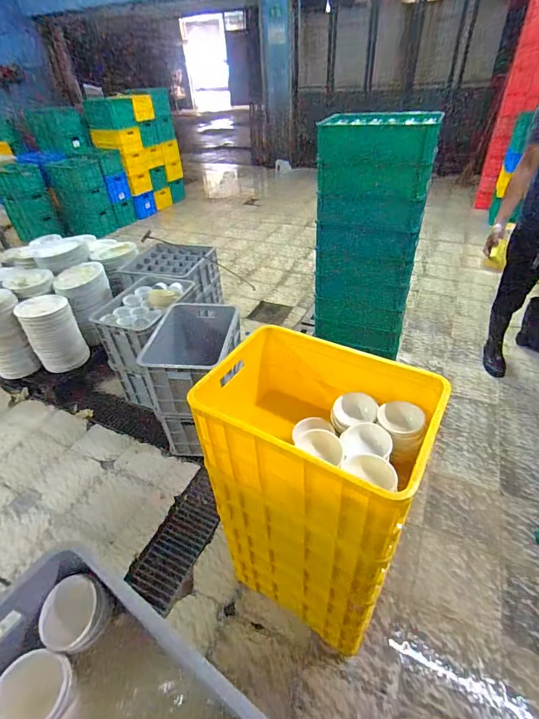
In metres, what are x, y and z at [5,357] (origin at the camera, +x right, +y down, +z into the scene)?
(-1.676, -0.015, 2.324)

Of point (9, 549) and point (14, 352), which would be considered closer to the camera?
point (9, 549)

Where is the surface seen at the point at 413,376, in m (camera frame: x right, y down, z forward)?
(0.347, 0.042, 0.882)

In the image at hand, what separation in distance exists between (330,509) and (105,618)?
463mm

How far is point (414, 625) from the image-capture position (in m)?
1.333

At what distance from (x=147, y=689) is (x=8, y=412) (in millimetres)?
2251

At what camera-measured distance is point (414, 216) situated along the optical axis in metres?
1.780

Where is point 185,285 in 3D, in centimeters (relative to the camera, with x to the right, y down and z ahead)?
(-51.8, -45.8, 226.5)

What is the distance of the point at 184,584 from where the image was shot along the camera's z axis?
57.01 inches

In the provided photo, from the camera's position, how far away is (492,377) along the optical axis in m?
2.298

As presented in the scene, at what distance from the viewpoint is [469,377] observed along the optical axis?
233.9 cm

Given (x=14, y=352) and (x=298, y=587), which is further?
(x=14, y=352)

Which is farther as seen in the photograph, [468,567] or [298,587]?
[468,567]

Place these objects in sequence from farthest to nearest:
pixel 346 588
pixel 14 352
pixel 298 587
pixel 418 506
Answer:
1. pixel 14 352
2. pixel 418 506
3. pixel 298 587
4. pixel 346 588

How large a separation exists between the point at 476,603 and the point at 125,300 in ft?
7.204

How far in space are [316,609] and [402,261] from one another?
1.629 metres

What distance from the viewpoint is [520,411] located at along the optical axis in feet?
6.889

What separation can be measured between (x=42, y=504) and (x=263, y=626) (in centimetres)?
117.1

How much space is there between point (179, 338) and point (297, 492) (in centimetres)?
133.7

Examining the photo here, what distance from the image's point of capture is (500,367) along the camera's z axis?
241.4cm

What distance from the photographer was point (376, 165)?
173.4 centimetres

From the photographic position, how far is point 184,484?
1.815 meters

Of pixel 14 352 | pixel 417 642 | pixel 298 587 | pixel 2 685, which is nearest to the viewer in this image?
pixel 2 685
